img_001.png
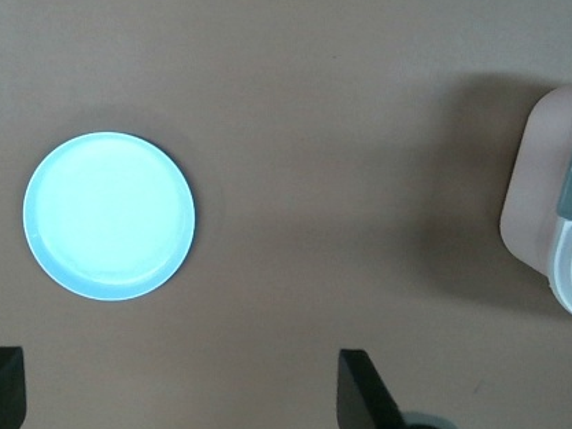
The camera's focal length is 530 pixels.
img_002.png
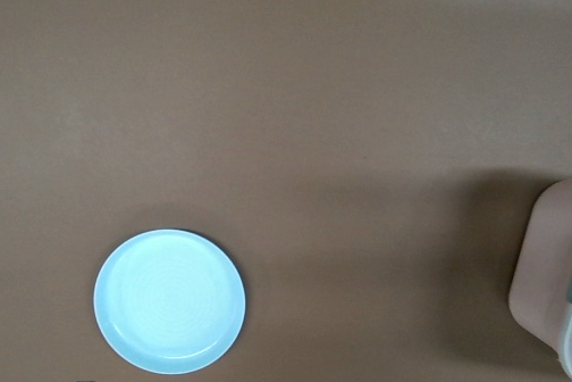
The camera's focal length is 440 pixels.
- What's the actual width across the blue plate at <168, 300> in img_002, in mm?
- 188 mm
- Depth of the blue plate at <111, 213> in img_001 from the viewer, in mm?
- 587 mm
